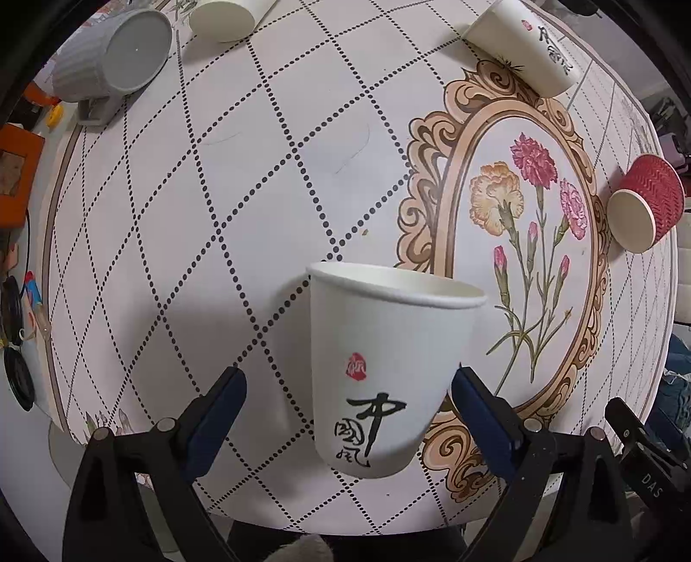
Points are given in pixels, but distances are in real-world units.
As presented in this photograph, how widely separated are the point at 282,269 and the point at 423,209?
0.08m

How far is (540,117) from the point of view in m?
0.13

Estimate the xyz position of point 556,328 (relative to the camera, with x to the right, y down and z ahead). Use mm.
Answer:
(145, 25, 140)

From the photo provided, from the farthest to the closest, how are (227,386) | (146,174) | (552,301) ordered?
(552,301), (146,174), (227,386)

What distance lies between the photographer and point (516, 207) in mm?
131

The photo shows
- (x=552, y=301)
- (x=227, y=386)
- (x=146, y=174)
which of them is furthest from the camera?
(x=552, y=301)

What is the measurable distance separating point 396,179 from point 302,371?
4.27 inches

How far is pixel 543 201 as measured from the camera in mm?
132

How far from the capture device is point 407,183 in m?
0.12

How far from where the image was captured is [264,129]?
11.7 centimetres

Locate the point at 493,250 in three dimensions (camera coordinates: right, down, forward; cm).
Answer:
(8.3, -2.4, 13.2)

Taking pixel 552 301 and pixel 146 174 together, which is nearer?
pixel 146 174

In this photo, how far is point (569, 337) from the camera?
14.2 cm

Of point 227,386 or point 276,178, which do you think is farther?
point 276,178

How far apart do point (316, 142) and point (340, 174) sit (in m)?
0.02

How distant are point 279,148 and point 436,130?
0.09 metres

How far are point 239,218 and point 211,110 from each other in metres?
0.07

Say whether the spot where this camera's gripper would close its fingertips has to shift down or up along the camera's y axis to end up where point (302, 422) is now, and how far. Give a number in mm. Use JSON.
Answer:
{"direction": "down", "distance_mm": 36}

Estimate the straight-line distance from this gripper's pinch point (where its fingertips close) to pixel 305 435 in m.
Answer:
0.05

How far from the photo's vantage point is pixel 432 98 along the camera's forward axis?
12.2cm

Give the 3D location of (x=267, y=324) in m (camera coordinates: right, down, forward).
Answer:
(-0.039, 0.015, 0.126)

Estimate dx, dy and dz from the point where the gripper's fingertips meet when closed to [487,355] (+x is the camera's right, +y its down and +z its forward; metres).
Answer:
(0.082, 0.002, 0.006)

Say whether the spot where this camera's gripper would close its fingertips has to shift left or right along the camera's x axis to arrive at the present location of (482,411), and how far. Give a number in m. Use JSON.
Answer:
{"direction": "right", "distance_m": 0.049}

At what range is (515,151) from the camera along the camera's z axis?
0.13 metres

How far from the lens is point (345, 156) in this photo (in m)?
0.12

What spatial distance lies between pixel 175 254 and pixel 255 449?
0.12 meters
